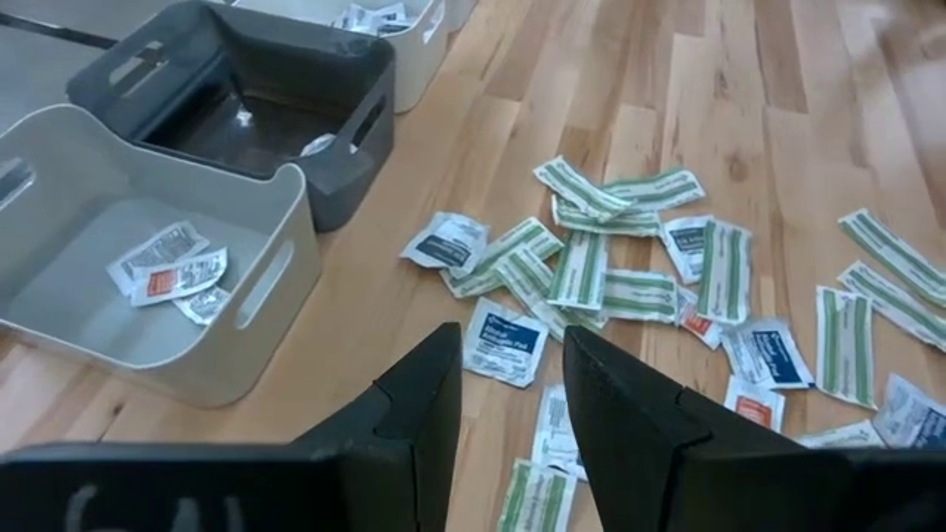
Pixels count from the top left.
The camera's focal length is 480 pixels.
lateral correction for the green-and-white strip packet seen at [846, 340] = right
jaw tips to the green-and-white strip packet seen at [846, 340] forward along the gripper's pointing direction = 186 mm
fingertip distance (the blue label seen at [507, 334]) = 203 mm
